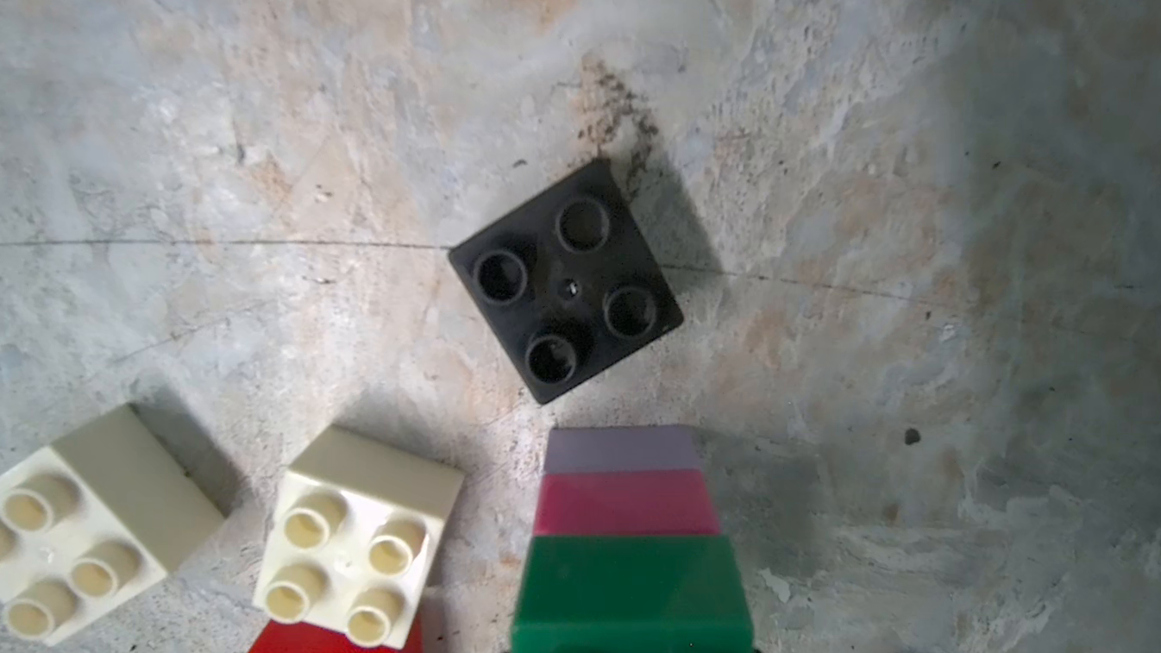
Suppose a radar at the camera lens pinged once. Would the echo off the glossy green brick at (x=629, y=601) arrive after the echo off the lilac brick at (x=623, y=448)?
(A) no
(B) yes
Answer: (A) no
Suppose a depth sensor read the glossy green brick at (x=629, y=601) as exactly as far away as the lilac brick at (x=623, y=448), and the reading for the lilac brick at (x=623, y=448) was accurate. Was the reading for the glossy green brick at (x=629, y=601) too high or too low?
(A) too low
(B) too high
Answer: (B) too high
If a horizontal line sweeps up the photo from its bottom edge, which would it touch first, the black brick at (x=564, y=278) or the lilac brick at (x=623, y=448)?
(A) the lilac brick
(B) the black brick
Answer: (A) the lilac brick
